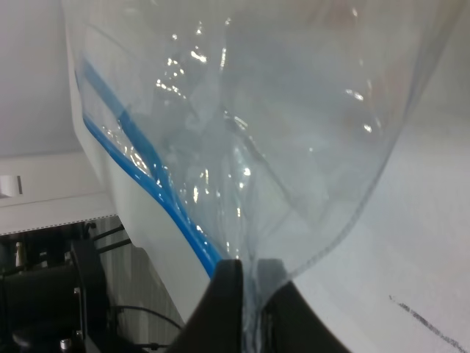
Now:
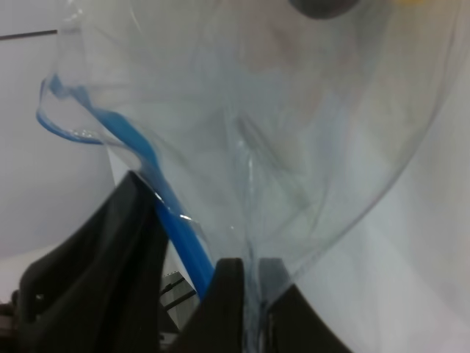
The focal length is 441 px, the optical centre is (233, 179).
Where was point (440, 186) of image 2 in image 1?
[373, 172]
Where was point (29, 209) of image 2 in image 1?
out of view
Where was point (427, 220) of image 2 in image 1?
[353, 209]
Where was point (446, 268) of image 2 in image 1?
[361, 266]
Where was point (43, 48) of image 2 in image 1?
out of view
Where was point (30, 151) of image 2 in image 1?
out of view
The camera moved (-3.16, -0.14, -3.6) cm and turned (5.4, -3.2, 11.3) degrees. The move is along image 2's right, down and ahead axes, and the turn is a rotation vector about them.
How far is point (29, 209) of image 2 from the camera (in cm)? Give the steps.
In image 1: out of view, so can't triangulate
Depth by eye ≈ 89.3 cm
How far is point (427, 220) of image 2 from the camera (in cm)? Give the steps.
In image 1: (353, 209)
Lens distortion: small
Without the rotation = (353, 209) rotated by (-5.4, 3.2, -11.3) degrees = (389, 224)
Disparity in x = 389 - 427 = -38 px
Pixels from centre = 389 - 233 = 156 px
Depth = (focal length · move right - pixels from centre · move ahead) / disparity = (441 · (-3.16) - 156 · (-3.6)) / (-38) = (-1393.56 - (-561.6)) / (-38) = -831.96 / (-38) = 21.9 cm
